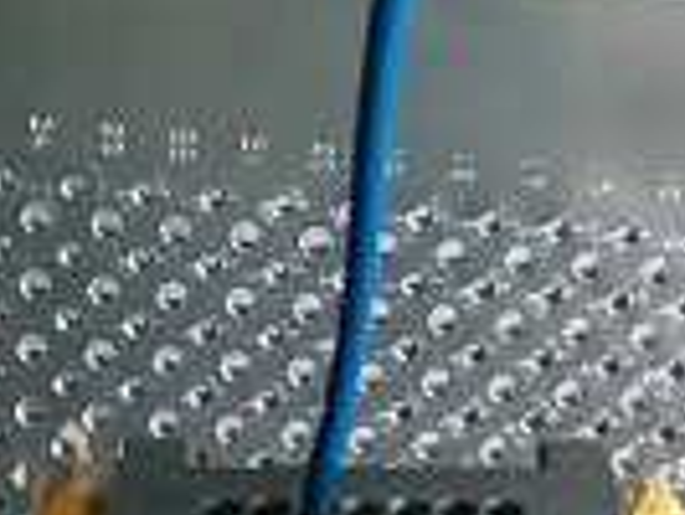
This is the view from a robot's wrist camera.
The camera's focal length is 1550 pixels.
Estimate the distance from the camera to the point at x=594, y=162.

around 442 millimeters

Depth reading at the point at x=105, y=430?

around 463 millimeters

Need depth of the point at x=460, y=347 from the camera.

around 456 millimeters

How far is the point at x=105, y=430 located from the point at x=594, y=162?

around 165 millimeters

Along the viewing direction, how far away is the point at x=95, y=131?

around 439 millimeters

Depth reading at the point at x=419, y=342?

around 456 millimeters

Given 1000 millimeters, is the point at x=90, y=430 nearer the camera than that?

yes

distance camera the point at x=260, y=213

around 445 millimeters

